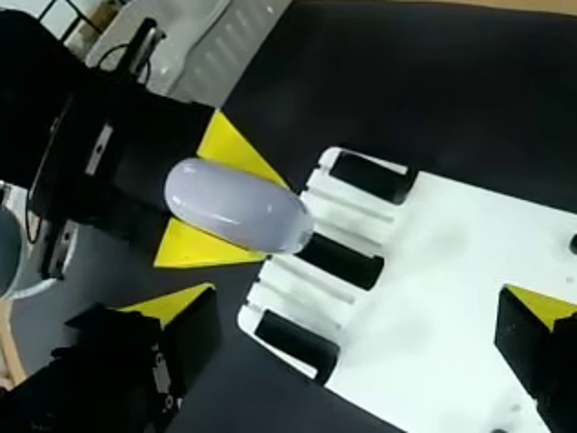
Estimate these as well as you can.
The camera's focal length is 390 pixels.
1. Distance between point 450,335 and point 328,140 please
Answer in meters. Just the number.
0.183
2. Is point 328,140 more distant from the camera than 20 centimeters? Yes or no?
Yes.
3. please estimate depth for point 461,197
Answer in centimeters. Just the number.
22.9
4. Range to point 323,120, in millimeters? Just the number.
325
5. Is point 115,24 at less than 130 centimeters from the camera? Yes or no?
Yes.
